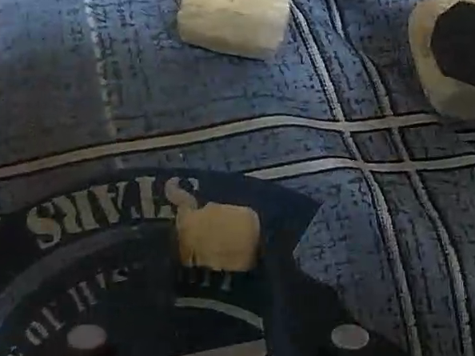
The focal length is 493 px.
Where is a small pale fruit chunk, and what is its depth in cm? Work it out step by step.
Position in the image: (217, 235)
Edges: (175, 233), (259, 241)
Apparent size = sqrt((259 - 175)^2 + (241 - 233)^2) = 84 px
True size ≈ 2.1 cm
Distance from the camera = focal length * true size / apparent size = 493 * 2.1 / 84 = 12.3 cm
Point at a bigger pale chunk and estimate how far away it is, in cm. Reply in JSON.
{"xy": [234, 1], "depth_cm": 13.2}
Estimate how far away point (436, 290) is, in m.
0.121
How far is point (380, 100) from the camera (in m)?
0.149
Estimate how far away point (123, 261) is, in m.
0.127
